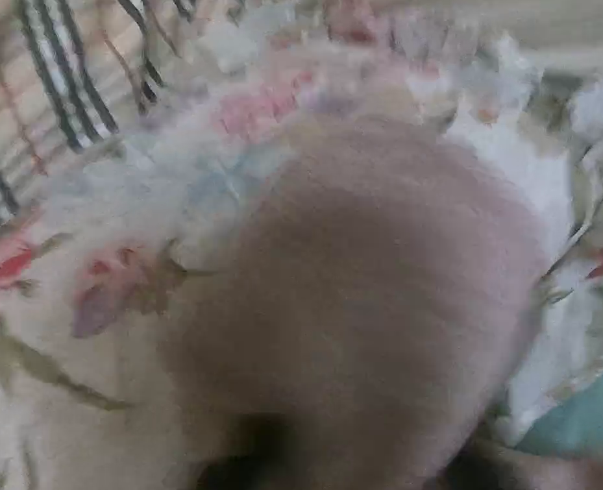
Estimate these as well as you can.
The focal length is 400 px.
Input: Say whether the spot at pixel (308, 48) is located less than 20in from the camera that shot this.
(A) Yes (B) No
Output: A
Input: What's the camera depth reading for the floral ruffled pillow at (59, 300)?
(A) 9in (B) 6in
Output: B
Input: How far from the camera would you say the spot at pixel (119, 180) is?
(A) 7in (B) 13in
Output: A
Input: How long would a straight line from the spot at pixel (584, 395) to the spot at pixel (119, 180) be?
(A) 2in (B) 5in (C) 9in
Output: C
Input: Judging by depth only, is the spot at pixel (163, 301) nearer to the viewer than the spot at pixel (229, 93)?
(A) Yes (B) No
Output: A
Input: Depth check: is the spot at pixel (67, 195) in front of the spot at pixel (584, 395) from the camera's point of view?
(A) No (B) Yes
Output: A
